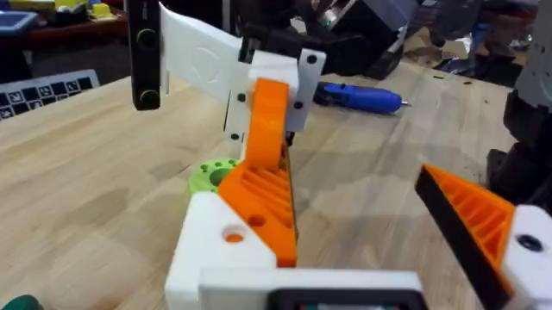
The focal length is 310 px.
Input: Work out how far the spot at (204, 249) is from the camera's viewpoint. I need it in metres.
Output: 0.124m
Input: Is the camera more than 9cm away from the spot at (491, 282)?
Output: yes
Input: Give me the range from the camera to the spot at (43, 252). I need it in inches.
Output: 12.6in
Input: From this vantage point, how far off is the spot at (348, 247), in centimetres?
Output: 35.5cm
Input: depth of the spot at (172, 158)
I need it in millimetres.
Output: 461mm
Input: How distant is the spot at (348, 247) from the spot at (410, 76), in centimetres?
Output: 62.3cm
